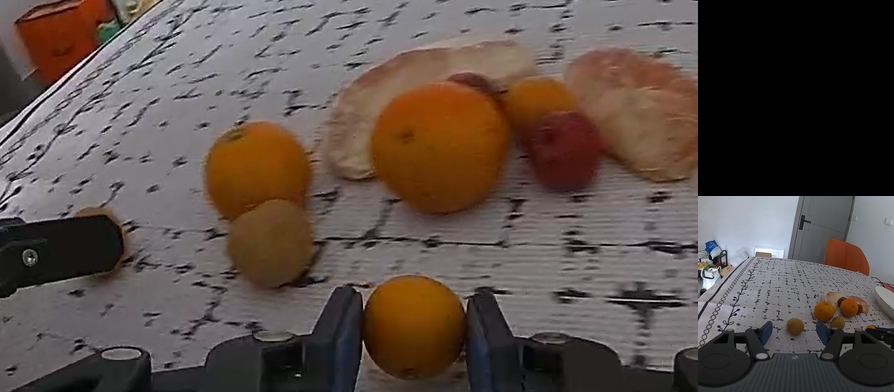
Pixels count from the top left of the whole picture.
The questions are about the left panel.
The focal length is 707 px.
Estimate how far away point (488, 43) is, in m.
0.28
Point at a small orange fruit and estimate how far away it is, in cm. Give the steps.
Pixel: (414, 327)
Opposite edges: (414, 275), (414, 378)
Span in pixels = 378 − 275 = 103 px
Actual span ≈ 1.9 cm
Distance = focal length × actual span / span in pixels = 707 × 1.9 / 103 = 13.0 cm
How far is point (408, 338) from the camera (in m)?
0.12
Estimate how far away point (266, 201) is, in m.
0.23
